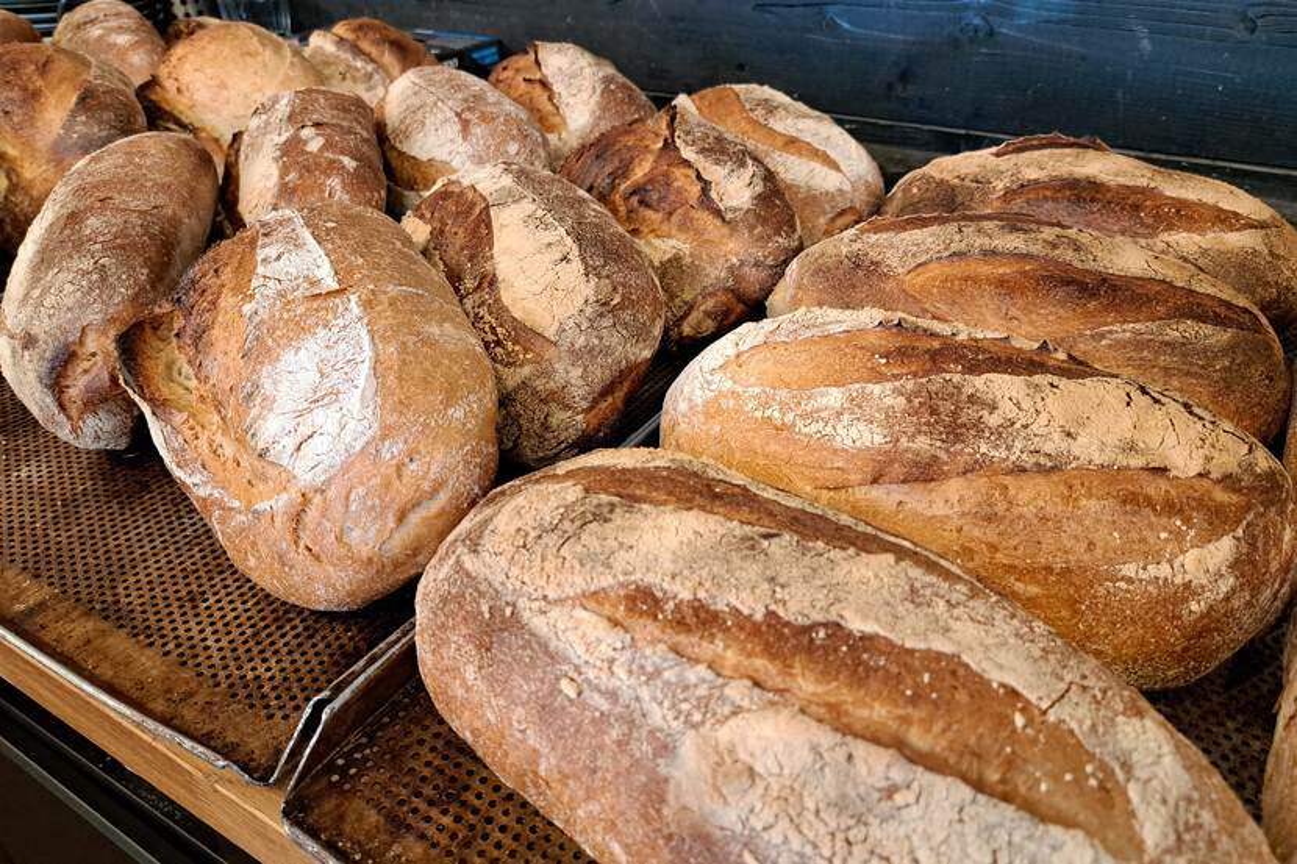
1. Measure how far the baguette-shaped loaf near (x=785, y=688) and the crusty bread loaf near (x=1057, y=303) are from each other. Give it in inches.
12.0 inches.
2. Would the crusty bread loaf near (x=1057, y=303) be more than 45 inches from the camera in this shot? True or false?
False.
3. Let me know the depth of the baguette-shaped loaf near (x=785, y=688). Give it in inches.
17.0 inches.
